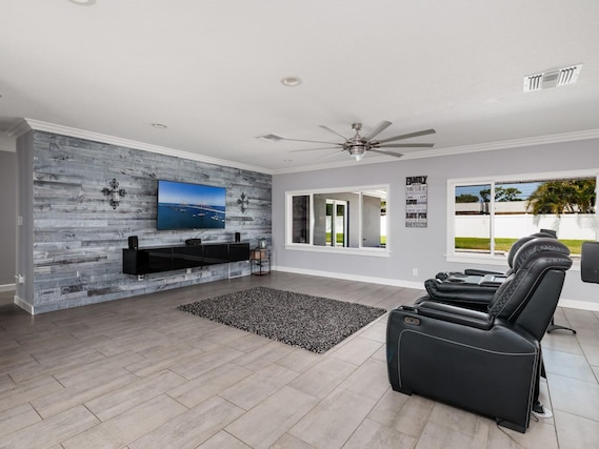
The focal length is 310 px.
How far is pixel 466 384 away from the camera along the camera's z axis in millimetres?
2127

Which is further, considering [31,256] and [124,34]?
[31,256]

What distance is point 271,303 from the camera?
15.7 feet

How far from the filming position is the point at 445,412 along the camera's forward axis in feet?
7.22

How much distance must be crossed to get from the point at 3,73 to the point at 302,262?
19.8ft

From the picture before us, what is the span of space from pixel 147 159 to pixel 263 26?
162 inches

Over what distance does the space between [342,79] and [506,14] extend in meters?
1.27

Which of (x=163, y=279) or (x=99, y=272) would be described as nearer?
(x=99, y=272)

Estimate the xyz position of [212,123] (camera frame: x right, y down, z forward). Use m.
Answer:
(-1.19, -1.37, 4.20)

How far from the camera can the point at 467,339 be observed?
2103mm

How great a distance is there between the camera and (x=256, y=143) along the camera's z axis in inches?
208

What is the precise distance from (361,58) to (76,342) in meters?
3.94

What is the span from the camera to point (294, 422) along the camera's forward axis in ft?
6.69

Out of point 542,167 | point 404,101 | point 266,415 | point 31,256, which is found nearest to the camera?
point 266,415

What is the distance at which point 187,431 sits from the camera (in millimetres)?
1916

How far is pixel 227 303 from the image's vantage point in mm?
4784

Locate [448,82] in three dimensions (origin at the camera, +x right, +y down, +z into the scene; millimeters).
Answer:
(1401, -1339, 3026)

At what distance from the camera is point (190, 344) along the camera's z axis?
10.6 ft

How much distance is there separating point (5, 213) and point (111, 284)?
2.55m

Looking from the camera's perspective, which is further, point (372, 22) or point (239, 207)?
point (239, 207)

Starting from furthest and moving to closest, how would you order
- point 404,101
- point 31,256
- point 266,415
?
point 31,256 → point 404,101 → point 266,415

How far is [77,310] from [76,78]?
10.6 ft

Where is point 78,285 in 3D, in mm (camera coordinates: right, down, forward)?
(-3342, 921, 4595)
